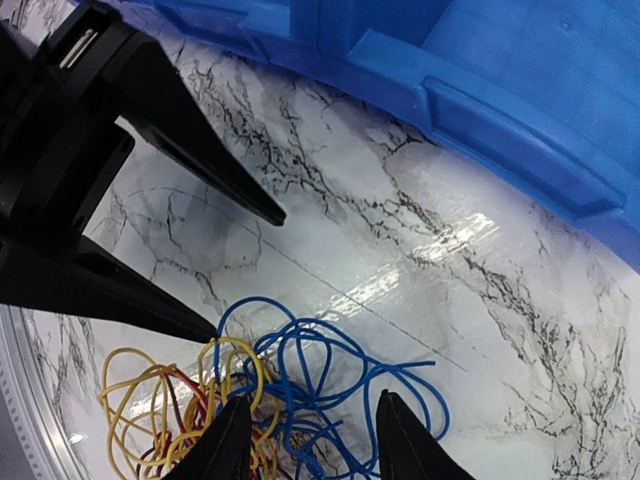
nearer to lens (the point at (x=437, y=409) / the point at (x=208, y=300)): the point at (x=437, y=409)
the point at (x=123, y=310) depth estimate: 9.6 cm
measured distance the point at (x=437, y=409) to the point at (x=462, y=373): 1.9 cm
